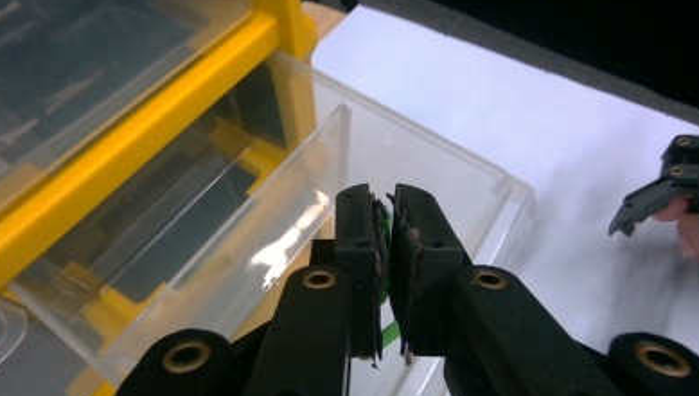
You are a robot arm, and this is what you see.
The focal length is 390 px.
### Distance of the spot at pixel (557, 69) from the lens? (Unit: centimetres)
The spot at pixel (557, 69) sits about 130.9 cm away.

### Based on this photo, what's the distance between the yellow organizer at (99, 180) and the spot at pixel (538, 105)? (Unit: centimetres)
They're about 41.7 cm apart.

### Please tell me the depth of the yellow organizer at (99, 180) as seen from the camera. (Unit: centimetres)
11.3 cm.

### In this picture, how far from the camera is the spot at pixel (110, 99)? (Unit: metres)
Estimated at 0.112 m.

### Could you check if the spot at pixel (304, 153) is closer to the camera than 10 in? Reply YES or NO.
YES

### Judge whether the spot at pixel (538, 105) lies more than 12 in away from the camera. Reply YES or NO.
YES

